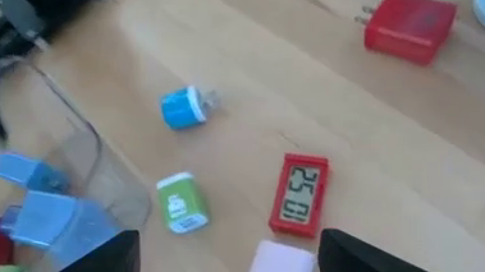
Drawing a vertical divider line midway between the grey digit display and the red block near (411,21), which side of it is the grey digit display on, right or left?
Left.
If the red block near (411,21) were slid straight up to the top edge of the photo, would it still be in the right half?
Yes.
Which side of the grey digit display is its near side to the gripper, left or right, as the camera sees it?
Left.
